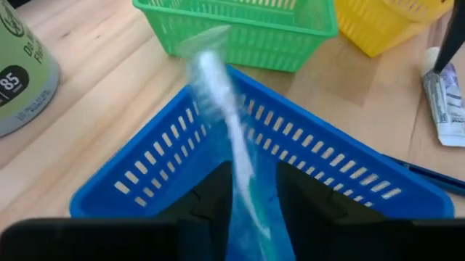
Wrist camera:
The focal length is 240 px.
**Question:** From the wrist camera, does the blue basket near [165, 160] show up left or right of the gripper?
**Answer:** left

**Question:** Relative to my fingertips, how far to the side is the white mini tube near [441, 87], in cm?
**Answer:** right 18.4

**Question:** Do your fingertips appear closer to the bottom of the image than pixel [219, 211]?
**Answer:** no

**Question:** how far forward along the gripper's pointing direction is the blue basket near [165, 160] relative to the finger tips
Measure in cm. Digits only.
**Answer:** 3.7

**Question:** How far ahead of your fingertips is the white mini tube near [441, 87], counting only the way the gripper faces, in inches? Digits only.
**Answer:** 4.9

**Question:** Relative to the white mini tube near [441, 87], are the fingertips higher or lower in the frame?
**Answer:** lower

